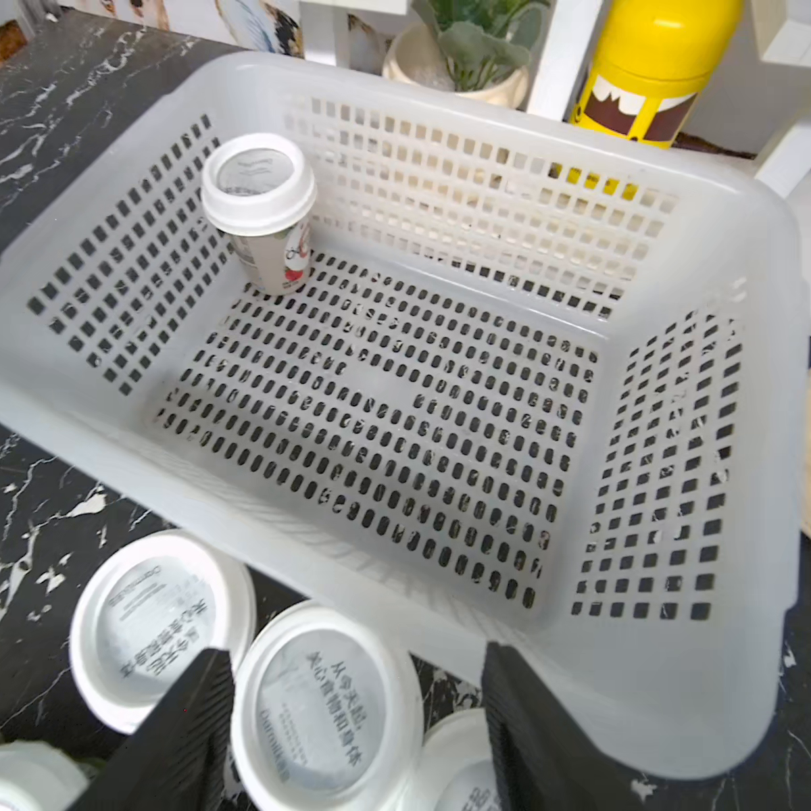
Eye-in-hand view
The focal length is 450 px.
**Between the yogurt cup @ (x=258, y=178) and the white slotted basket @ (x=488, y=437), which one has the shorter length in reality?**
The yogurt cup.

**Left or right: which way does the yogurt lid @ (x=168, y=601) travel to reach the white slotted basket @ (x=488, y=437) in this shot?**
Right.

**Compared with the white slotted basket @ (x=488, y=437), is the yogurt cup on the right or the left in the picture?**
Left.

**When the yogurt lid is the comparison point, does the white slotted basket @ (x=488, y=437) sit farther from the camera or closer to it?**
Farther.

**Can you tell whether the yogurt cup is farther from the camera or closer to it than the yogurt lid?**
Farther.

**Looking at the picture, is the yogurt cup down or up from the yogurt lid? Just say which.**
Up.

